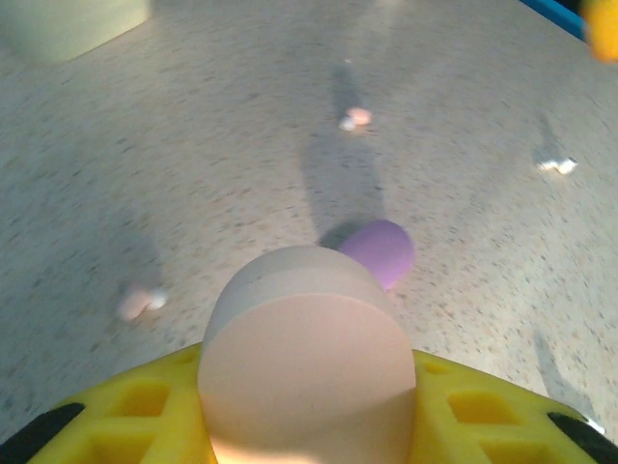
(1) From the middle of the image, which direction, right or left, should a sideways sweep go so that it reaches the border having never met the pink-and-white earbud seen at (140, 303)?
Solution: right
(2) Would a camera move just long enough to touch the pink-and-white earbud seen at (140, 303) be too short to touch the white earbud seen at (557, 166)?
Solution: yes
(3) Rotating the picture 90 degrees counterclockwise, which would sit farther left, the pink earbud seen at (356, 118) or the pink-and-white earbud seen at (140, 303)?
Solution: the pink earbud
(4) Would nudging the white earbud seen at (557, 166) rightward in the camera's view give it more room from the pink earbud seen at (356, 118)?
Solution: yes
